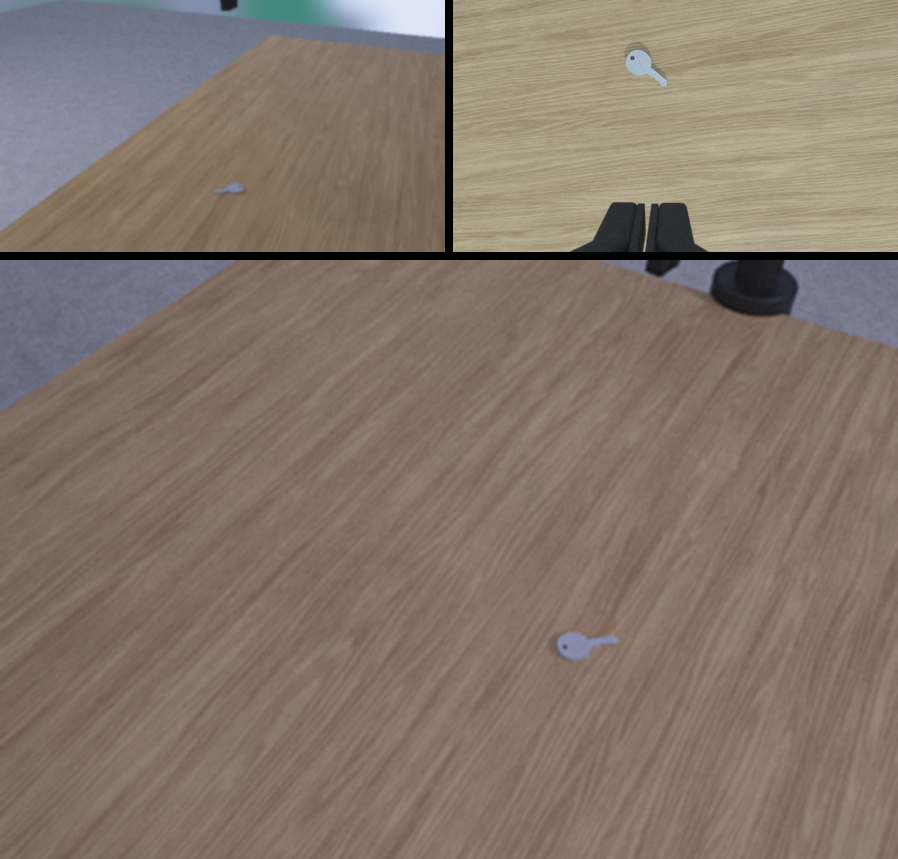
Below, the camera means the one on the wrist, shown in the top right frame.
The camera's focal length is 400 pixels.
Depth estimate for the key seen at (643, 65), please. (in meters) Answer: 0.371 meters
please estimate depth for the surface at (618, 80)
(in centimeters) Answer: 38.2 centimeters
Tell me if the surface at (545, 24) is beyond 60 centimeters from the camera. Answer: No
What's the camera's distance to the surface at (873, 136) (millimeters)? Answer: 382 millimeters
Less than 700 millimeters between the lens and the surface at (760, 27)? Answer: Yes
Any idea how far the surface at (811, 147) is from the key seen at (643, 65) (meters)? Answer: 0.179 meters
